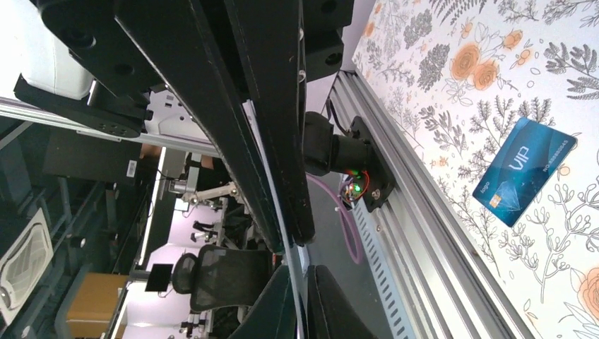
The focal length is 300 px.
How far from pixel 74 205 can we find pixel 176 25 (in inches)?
210.90

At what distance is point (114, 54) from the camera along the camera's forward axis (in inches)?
3.92

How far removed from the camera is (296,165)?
0.263ft

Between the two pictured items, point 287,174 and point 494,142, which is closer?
point 287,174

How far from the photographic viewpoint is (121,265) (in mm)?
5039

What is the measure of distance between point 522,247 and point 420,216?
0.415ft

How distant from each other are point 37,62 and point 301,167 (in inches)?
13.06

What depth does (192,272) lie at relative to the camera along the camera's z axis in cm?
221.9

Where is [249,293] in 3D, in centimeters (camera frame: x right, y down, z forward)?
(-36.0, 85.2, 212.5)

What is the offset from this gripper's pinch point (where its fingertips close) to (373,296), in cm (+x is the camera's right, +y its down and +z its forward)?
(10.3, 14.6, 34.0)

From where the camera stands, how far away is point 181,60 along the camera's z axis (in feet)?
0.254

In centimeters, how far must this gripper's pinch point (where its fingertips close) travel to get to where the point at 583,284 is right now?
22.4

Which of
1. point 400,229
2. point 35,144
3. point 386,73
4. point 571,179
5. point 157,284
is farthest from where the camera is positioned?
point 35,144

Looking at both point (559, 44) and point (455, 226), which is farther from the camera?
point (455, 226)

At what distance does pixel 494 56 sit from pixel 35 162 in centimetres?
457.5

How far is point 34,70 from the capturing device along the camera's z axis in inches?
11.43

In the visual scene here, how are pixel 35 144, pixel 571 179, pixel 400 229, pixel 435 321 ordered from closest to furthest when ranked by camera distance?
pixel 571 179
pixel 435 321
pixel 400 229
pixel 35 144

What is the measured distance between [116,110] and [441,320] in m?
0.435

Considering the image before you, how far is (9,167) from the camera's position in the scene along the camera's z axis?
314.0 centimetres

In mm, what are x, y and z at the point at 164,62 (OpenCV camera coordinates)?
(-35, -28, 77)

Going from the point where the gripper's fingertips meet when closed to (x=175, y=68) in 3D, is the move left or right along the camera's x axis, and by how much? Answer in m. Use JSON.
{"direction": "left", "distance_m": 0.034}

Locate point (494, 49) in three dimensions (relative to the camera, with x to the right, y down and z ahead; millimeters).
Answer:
(201, -127, 311)

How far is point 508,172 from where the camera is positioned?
0.271m

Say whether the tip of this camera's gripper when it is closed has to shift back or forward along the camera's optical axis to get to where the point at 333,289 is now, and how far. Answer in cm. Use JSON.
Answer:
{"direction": "back", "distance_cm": 2.2}

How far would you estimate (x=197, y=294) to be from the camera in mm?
2106

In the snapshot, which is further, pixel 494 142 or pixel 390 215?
pixel 390 215

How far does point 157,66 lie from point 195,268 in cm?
238.0
